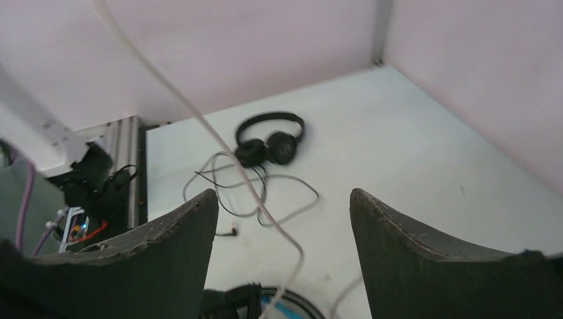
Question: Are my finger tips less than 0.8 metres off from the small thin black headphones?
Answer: yes

